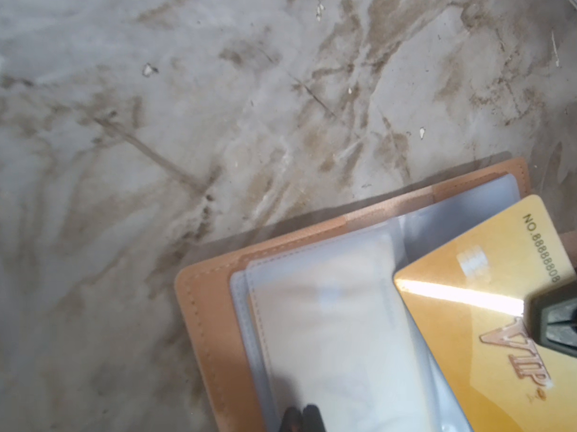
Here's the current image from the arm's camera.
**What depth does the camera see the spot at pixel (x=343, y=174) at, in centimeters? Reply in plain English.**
As far as I can tell, the spot at pixel (x=343, y=174) is 11.7 cm from the camera.

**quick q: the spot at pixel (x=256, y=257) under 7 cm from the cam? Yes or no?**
No

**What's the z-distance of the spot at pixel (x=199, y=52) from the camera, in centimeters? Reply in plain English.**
The spot at pixel (x=199, y=52) appears at a camera distance of 10.2 cm.

